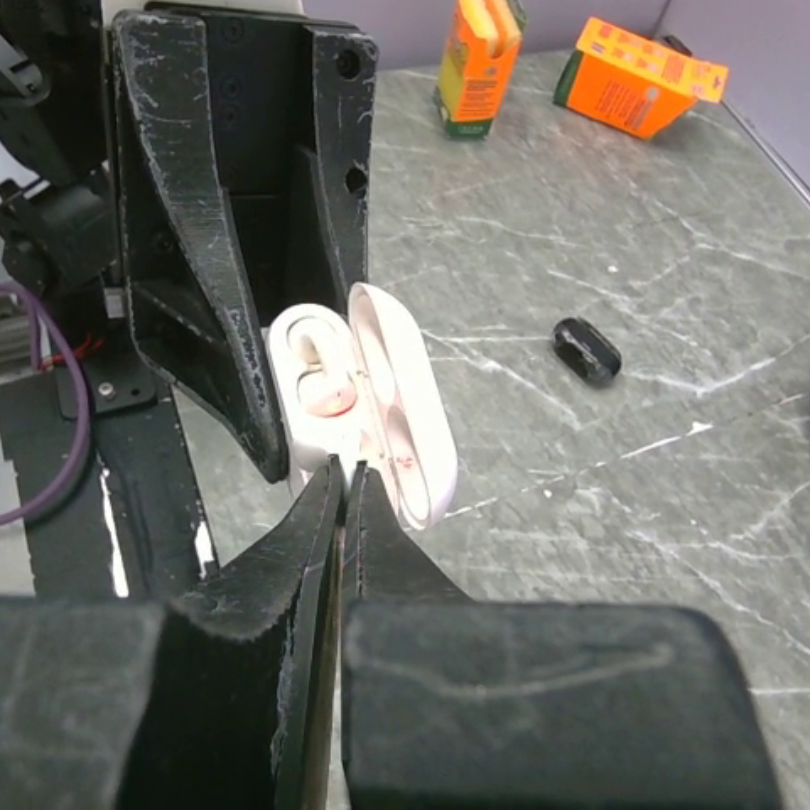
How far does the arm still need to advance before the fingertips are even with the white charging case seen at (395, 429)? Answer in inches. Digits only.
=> 0.8
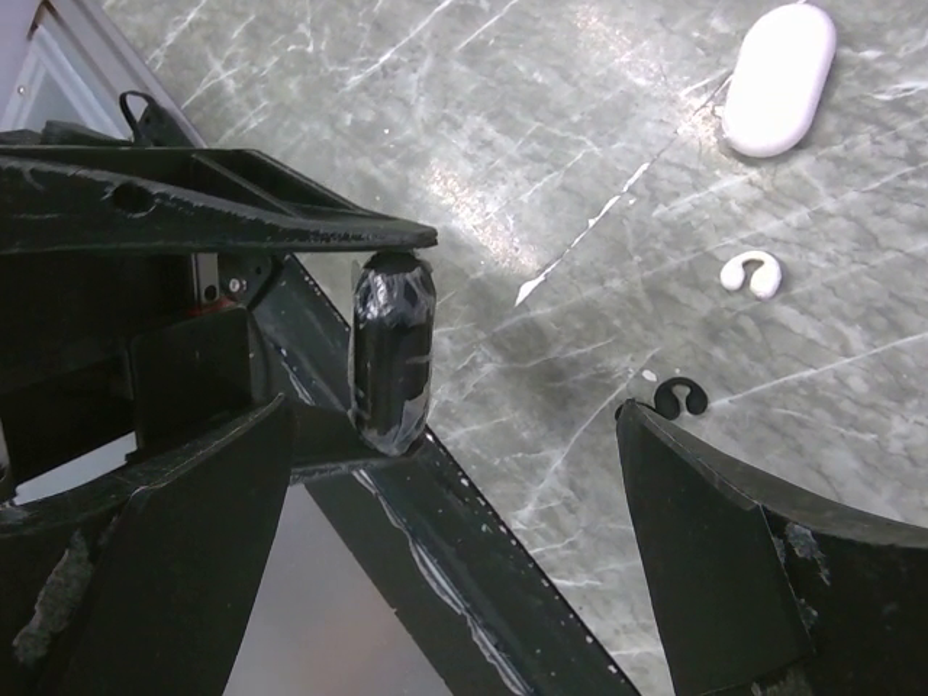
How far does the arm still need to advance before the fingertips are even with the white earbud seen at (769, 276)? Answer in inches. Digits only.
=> 4.8
